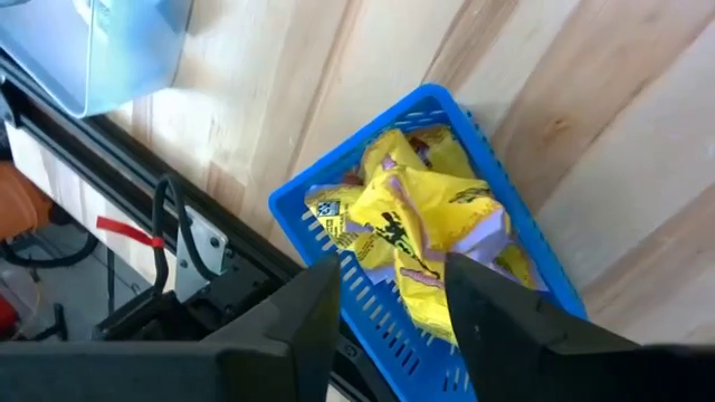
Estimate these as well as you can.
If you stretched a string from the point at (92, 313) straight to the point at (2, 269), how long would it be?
1256 millimetres.
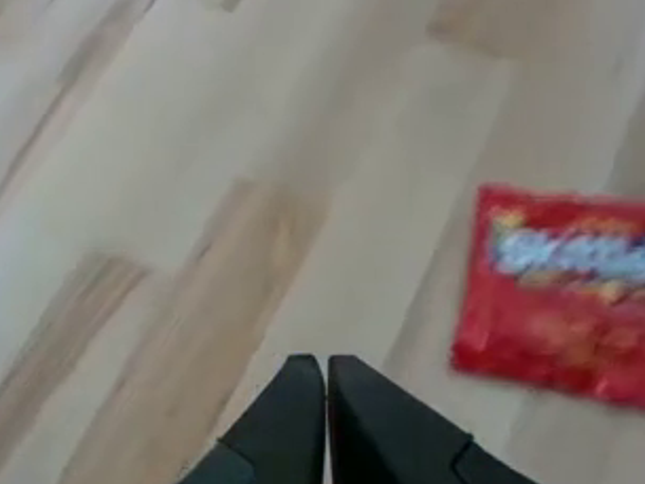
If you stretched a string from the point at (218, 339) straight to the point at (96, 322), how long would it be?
51 millimetres.
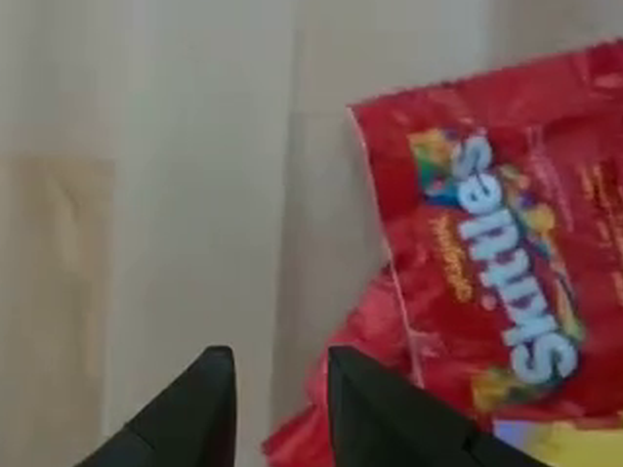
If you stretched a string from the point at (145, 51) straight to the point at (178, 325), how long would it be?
69 millimetres.
